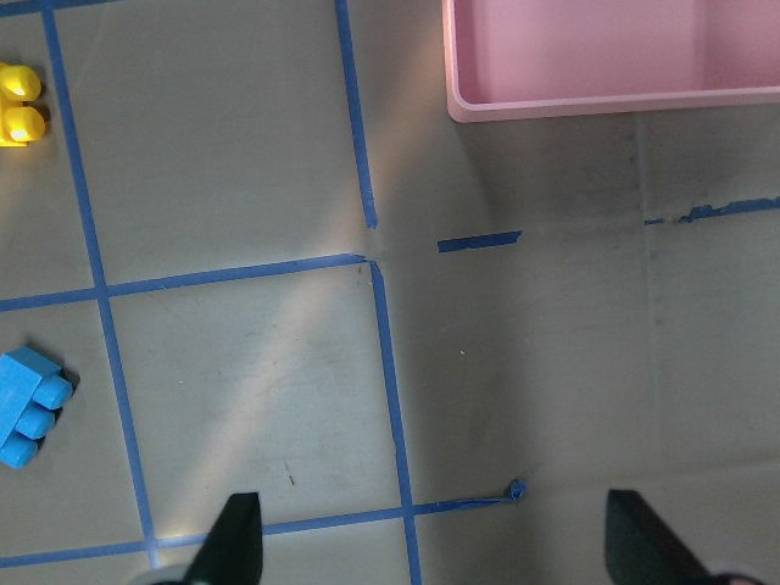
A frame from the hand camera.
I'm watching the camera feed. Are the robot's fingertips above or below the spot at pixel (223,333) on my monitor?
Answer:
below
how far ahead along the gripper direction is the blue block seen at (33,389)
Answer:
0.313 m
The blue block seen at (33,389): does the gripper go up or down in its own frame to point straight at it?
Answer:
down
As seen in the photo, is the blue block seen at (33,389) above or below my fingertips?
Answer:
above
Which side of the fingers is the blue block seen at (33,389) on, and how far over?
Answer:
0.318 m to the left
